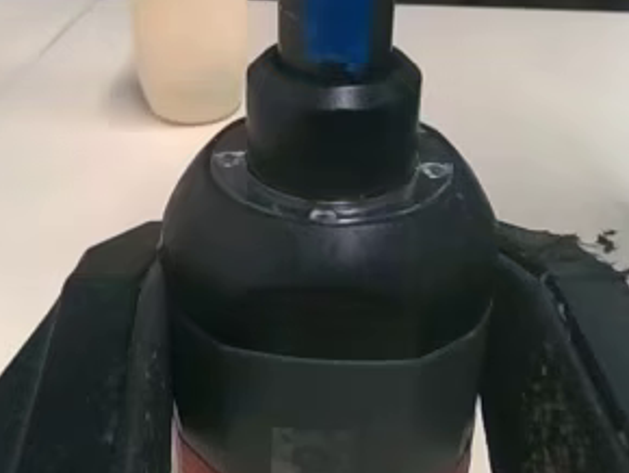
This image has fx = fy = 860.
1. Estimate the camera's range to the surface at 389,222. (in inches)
2.9 in
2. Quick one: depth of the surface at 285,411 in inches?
3.1 in
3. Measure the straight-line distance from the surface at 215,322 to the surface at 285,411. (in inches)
0.4 in
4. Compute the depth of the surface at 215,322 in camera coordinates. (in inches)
3.0 in
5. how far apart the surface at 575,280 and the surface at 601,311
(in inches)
0.2 in
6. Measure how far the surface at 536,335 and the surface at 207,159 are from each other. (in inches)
1.3 in
